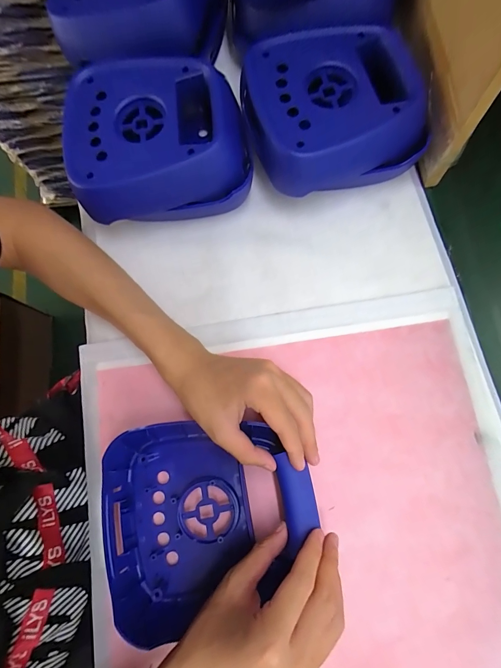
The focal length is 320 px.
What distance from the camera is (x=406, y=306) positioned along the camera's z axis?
0.336 metres

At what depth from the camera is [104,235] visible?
383 mm

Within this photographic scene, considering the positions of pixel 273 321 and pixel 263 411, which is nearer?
pixel 263 411

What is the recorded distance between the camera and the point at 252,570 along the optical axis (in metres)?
0.234

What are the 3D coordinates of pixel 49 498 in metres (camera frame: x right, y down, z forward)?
(-0.241, 0.199, 0.377)

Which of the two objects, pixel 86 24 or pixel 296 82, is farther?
pixel 86 24

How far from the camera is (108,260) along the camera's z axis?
33.1cm

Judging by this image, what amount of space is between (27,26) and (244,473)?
1016 mm

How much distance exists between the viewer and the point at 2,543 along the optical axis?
12.56 inches

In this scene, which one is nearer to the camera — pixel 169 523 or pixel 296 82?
pixel 169 523

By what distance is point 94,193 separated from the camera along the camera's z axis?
1.032 feet

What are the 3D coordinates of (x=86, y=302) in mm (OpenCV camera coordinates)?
(-159, -29, 315)

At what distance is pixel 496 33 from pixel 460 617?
48.2 cm

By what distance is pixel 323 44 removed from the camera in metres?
0.348

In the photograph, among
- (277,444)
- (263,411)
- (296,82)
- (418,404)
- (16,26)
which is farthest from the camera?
(16,26)

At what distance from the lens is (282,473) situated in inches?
10.43

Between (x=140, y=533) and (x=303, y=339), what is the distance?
0.795 ft

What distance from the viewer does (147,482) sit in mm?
298

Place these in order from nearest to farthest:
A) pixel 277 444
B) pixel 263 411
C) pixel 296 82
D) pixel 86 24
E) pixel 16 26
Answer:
pixel 263 411 → pixel 277 444 → pixel 296 82 → pixel 86 24 → pixel 16 26

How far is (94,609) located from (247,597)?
6.22 inches

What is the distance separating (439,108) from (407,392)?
0.294m

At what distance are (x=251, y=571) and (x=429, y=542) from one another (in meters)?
0.170

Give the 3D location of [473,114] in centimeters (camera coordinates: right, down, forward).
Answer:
(20.0, -19.4, 29.1)
